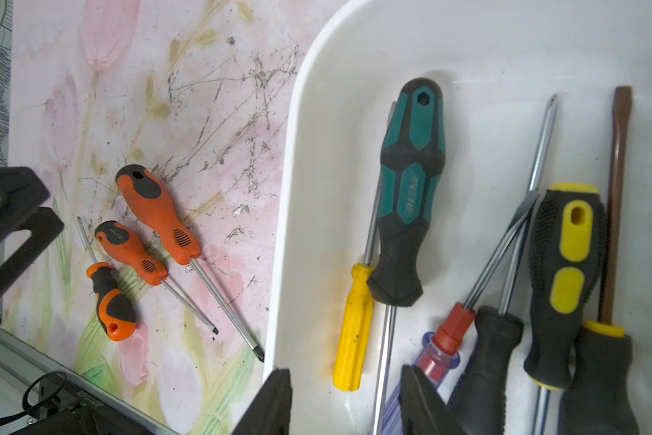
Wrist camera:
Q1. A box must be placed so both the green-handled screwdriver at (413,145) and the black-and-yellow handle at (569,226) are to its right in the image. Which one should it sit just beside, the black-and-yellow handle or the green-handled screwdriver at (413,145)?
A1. the green-handled screwdriver

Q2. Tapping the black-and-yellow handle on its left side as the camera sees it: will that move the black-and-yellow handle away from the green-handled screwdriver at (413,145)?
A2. yes

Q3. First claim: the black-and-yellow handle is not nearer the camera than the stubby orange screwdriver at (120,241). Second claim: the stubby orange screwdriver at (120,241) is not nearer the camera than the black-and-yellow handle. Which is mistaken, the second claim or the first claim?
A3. the first claim

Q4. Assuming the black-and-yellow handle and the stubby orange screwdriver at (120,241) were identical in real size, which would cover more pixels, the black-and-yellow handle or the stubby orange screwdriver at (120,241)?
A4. the black-and-yellow handle

